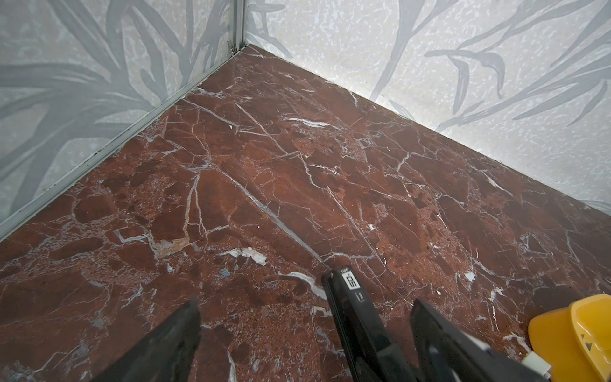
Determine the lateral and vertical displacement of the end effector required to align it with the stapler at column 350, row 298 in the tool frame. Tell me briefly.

Move 50 millimetres right and 109 millimetres down.

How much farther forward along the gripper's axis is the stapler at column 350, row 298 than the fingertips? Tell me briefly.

Still 92 millimetres.

